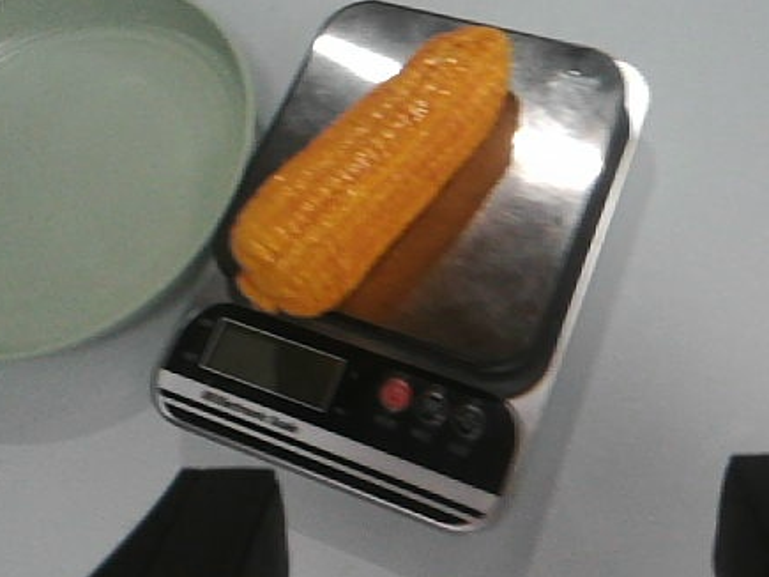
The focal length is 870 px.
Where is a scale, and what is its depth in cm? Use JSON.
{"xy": [405, 397], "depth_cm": 32.0}
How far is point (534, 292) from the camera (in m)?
0.315
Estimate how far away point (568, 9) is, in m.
0.411
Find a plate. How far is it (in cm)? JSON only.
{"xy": [87, 105], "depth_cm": 41.8}
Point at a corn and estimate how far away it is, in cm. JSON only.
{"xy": [335, 207], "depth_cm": 29.5}
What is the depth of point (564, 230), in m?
0.323
